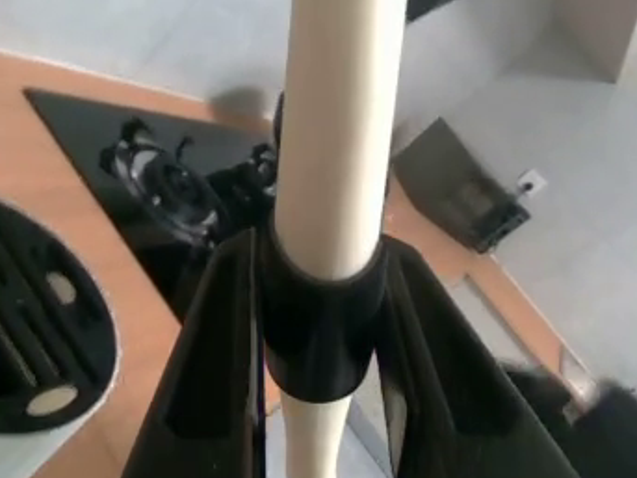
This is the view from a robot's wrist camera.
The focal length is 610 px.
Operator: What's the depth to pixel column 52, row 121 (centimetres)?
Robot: 78cm
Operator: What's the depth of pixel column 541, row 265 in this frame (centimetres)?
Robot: 199cm
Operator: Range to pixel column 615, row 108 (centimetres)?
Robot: 188cm
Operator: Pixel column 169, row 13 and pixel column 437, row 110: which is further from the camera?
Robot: pixel column 437, row 110
